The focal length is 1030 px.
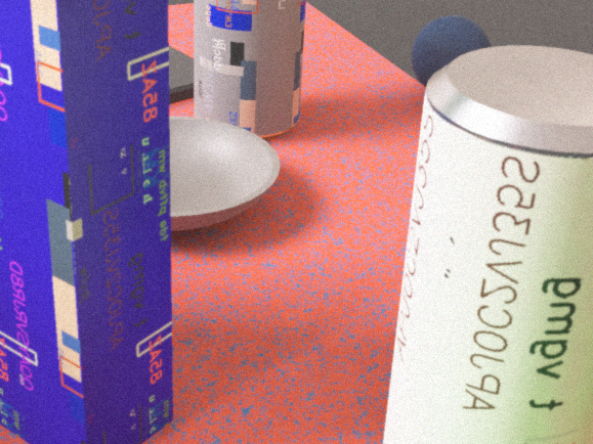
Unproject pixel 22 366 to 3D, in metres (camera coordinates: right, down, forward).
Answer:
(-0.079, 0.042, 0.293)

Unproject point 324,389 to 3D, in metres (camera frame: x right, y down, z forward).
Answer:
(0.009, 0.055, 0.339)

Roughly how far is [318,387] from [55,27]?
0.528 feet

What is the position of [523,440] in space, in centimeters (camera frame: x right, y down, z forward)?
(5.2, 5.0, 23.8)

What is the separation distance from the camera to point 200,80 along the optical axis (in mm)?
490

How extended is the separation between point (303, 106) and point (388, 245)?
14.0cm

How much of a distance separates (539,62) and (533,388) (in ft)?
0.239

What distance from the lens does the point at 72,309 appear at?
266 mm

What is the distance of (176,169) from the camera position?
460mm

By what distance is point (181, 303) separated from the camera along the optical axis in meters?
0.377

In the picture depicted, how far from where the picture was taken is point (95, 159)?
0.822 ft

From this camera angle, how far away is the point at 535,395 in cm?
23.2

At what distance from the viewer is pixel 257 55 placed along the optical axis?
471 millimetres

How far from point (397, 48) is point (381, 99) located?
0.280ft

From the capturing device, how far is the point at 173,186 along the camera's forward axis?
0.446m

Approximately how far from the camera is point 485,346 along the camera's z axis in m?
0.228
